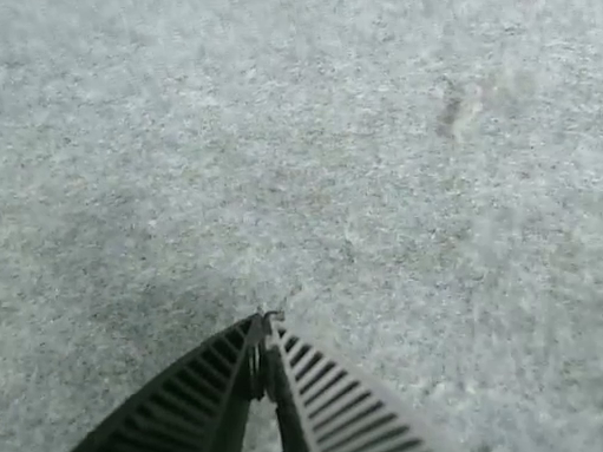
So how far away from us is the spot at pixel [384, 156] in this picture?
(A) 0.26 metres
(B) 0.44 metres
(A) 0.26 metres
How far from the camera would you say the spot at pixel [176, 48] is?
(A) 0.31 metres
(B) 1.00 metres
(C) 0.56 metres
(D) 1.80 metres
(A) 0.31 metres
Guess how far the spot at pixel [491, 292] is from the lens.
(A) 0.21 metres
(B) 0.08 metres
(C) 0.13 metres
(A) 0.21 metres
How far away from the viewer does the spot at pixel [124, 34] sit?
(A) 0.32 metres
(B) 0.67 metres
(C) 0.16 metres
(A) 0.32 metres
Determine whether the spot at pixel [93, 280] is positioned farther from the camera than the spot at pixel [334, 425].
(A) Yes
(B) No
(A) Yes
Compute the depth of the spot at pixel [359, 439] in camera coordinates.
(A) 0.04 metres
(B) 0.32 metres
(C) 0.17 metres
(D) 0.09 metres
(D) 0.09 metres
